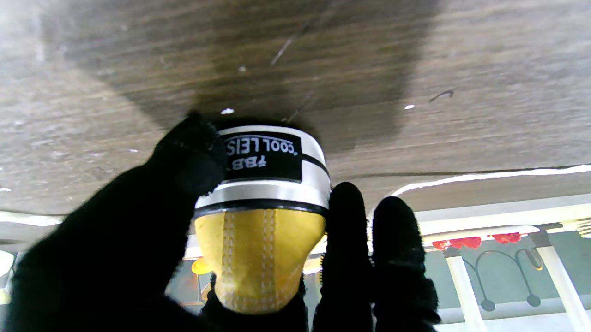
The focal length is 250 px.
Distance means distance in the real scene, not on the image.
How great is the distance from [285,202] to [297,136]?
0.03 m

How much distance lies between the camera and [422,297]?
9.6 centimetres

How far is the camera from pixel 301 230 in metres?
0.10

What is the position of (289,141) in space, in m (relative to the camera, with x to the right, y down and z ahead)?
(0.001, -0.016, 0.107)

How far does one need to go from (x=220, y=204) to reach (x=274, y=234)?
24 millimetres

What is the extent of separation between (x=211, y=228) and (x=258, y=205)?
20mm

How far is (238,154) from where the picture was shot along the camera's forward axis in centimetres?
9.9

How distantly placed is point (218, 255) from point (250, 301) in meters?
0.02

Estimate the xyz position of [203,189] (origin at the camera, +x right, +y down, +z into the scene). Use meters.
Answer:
(-0.025, 0.003, 0.075)

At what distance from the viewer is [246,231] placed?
0.09 m

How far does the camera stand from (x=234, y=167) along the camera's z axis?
97mm

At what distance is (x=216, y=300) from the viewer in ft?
0.31

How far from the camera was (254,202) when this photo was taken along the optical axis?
0.10 meters

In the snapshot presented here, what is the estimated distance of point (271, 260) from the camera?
0.09 metres

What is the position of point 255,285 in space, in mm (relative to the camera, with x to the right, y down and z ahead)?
(-11, 38, 91)

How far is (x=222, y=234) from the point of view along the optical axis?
9.5 cm
